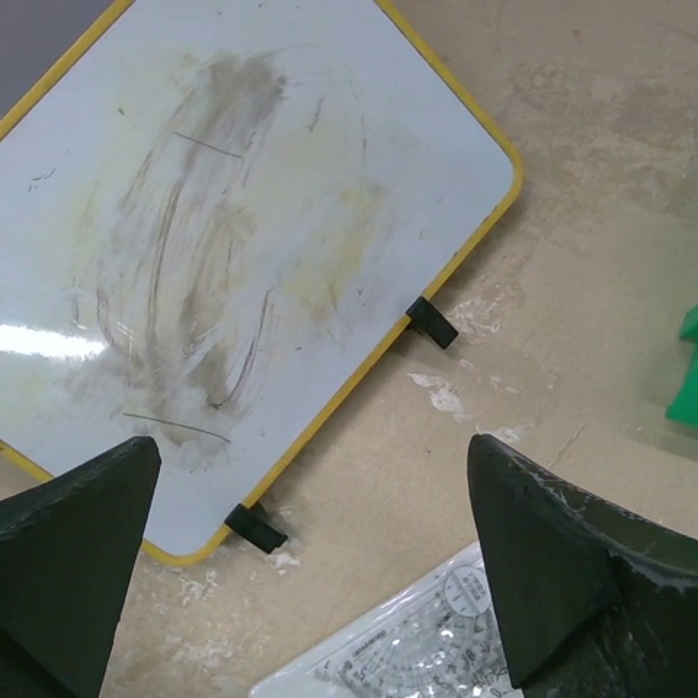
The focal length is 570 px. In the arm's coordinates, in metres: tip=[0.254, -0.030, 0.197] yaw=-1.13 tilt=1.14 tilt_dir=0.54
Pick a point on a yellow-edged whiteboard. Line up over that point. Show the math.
Yellow-edged whiteboard: at (188, 249)
Going straight down, the gripper lands at: (394, 491)
Gap right in the picture ≈ -0.088 m
Gap up in the picture ≈ 0.112 m
Picture right, in the arm's axes = (cos(yaw), sin(yaw)) = (cos(-1.13), sin(-1.13)) = (0.427, -0.904)
Picture up, in the arm's axes = (-sin(yaw), cos(yaw)) = (0.904, 0.427)
Move = gap right × picture right + gap up × picture up = -0.088 × (0.427, -0.904) + 0.112 × (0.904, 0.427) = (0.064, 0.127) m
Goal = tip + move = (0.254, -0.030) + (0.064, 0.127) = (0.318, 0.097) m
Distance to move = √(0.064² + 0.127²) = 0.142 m
Lined up already (within 0.02 m)? 0.142 ≥ 0.02, so no
